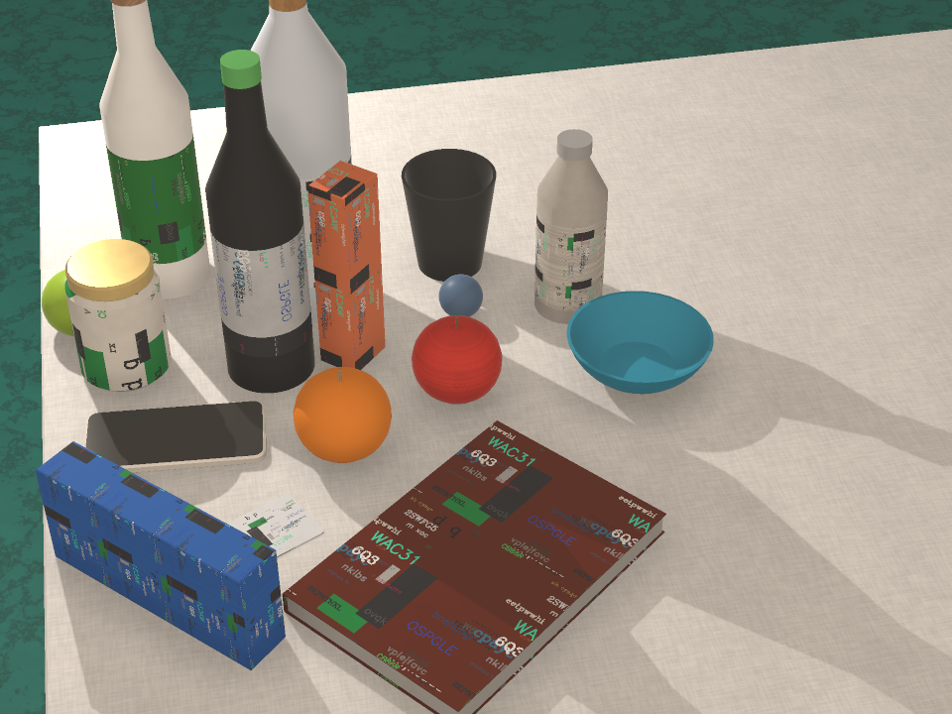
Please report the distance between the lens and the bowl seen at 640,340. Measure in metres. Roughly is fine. ~1.5 m
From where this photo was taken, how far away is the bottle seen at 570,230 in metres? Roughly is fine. ~1.4 m
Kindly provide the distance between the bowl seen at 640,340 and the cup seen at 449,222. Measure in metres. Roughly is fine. ~0.2 m
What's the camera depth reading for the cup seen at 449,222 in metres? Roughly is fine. ~1.5 m
